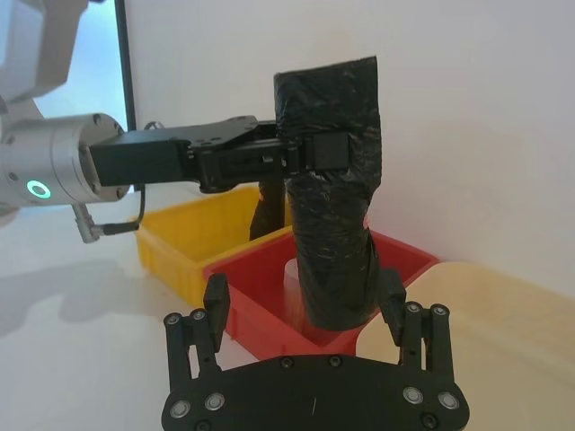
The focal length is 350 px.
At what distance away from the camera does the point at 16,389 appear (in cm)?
33.3

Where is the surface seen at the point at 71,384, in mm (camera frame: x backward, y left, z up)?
(-337, 210, -164)

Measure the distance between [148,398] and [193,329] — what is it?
23.9 cm

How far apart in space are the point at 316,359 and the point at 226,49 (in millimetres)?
620

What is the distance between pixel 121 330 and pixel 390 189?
1.228ft

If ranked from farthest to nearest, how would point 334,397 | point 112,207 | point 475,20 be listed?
1. point 112,207
2. point 475,20
3. point 334,397

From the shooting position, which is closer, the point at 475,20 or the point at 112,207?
the point at 475,20

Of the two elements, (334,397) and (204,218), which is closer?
(334,397)

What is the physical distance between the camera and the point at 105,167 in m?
0.208

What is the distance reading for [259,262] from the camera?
44.4 centimetres

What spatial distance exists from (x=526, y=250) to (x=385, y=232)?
169mm

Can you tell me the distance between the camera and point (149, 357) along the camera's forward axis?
14.38 inches

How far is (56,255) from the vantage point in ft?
1.720

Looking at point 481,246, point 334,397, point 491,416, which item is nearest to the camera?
point 334,397

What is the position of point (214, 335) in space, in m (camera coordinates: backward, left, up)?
(-0.144, 0.031, -0.049)

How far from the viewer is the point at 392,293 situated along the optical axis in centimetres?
15.9

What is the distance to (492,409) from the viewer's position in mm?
327

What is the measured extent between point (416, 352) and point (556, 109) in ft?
1.074

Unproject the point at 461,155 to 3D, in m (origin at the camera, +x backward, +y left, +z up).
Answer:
(-0.403, -0.198, 0.068)

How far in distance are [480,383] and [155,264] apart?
0.405 metres

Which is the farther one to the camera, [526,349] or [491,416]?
[526,349]

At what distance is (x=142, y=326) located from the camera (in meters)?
0.404

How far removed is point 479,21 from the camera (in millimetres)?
352
